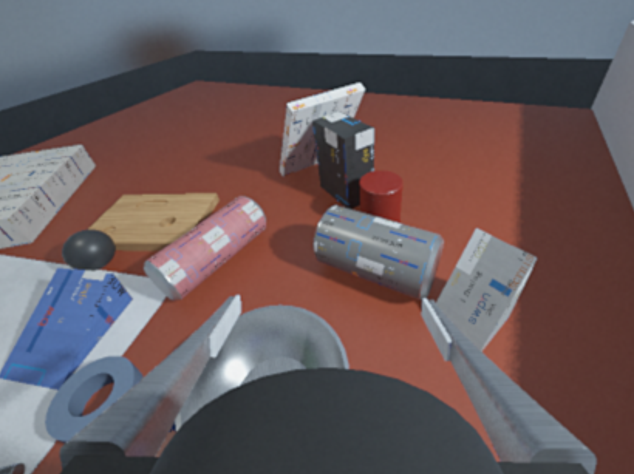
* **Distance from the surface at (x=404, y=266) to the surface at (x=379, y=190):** 10.4 cm
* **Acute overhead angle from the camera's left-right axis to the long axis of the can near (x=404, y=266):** 32 deg
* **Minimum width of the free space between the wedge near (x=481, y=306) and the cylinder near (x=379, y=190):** 10.2 cm
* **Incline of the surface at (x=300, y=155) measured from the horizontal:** 59 deg
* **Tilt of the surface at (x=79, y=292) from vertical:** 66 deg
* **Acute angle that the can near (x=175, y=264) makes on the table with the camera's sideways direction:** 54 deg
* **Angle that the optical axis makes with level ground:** 43 deg
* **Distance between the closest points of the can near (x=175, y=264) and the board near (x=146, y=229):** 2.5 cm
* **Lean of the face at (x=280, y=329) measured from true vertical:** 36 deg
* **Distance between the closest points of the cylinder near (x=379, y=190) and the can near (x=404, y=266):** 1.8 cm
